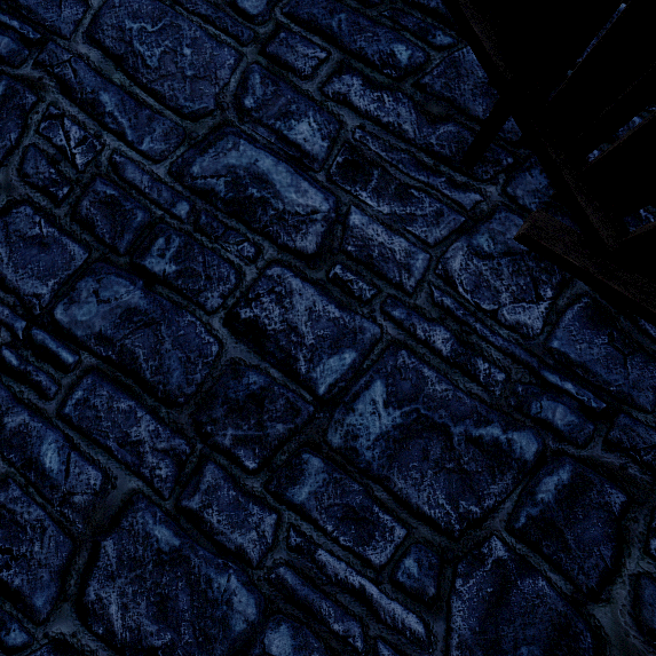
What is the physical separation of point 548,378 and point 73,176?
3.47 m

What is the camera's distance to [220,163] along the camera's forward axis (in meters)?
2.50

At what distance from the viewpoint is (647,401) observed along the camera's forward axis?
2242 millimetres

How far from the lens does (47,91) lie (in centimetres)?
260

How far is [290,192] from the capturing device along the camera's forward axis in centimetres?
246

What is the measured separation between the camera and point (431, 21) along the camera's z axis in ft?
8.26

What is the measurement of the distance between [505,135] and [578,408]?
1.82 meters

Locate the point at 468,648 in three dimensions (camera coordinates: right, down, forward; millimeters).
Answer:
(815, 1857, 2213)

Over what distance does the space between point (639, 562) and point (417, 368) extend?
1488 mm

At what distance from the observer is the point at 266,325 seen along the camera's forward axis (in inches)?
94.5

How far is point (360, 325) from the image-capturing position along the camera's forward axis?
2.38 metres

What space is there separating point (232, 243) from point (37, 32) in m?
2.26

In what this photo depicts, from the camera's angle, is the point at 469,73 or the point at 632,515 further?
the point at 469,73

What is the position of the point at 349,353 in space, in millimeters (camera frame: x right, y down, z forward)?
(138, 159, 2366)

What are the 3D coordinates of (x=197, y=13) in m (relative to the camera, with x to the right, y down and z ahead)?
(-0.96, -2.32, 2.60)

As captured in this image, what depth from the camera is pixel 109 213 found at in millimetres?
2503

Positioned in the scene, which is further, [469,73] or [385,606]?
[469,73]

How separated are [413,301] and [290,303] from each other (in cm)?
80

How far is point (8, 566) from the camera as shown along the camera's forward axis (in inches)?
92.5

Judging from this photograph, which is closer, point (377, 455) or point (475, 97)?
point (377, 455)

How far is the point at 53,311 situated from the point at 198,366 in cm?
109
